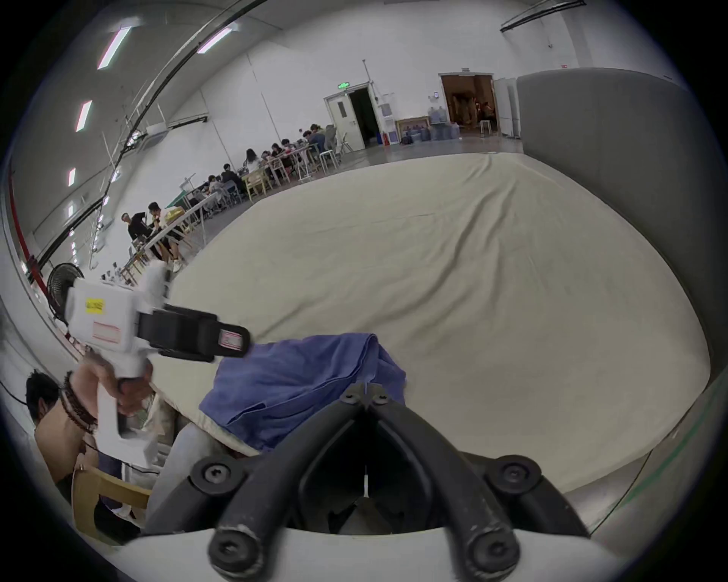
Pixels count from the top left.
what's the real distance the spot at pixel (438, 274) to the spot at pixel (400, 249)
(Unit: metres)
About 0.121 m, straight-line.
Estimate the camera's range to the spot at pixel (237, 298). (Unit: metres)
The camera is 0.514 m from the spot at pixel (237, 298).
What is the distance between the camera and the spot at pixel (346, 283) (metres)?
It's roughly 0.423 m from the lens.
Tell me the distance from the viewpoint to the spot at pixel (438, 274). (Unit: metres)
Approximately 0.372 m.
